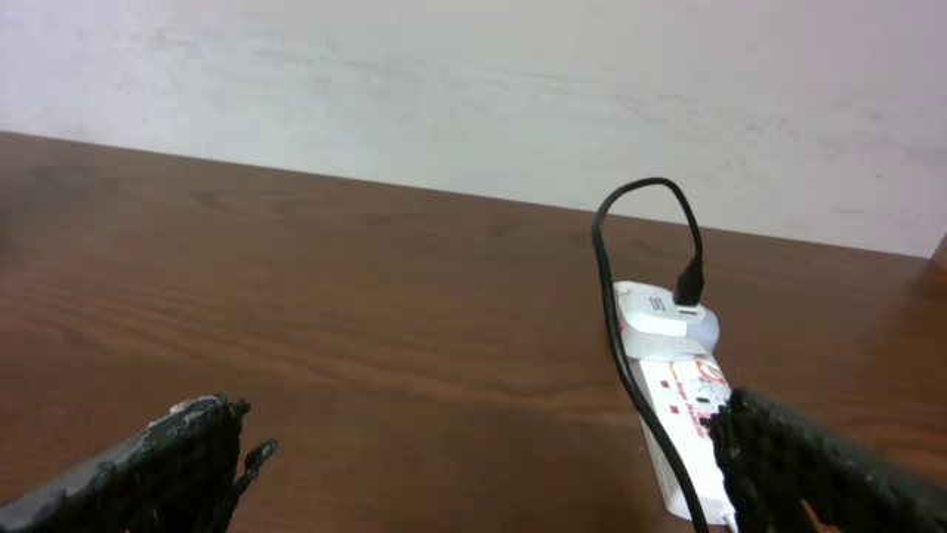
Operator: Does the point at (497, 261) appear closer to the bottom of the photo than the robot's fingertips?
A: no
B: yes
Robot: A
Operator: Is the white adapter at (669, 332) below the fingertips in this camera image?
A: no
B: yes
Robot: A
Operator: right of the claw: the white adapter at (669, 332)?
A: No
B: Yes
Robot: B
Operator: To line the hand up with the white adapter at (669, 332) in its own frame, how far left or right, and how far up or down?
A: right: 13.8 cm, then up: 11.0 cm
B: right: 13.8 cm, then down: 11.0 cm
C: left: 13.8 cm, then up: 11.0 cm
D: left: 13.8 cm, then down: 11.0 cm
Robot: B
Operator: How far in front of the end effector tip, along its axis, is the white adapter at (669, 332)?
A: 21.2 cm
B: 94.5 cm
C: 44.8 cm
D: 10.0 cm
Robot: A
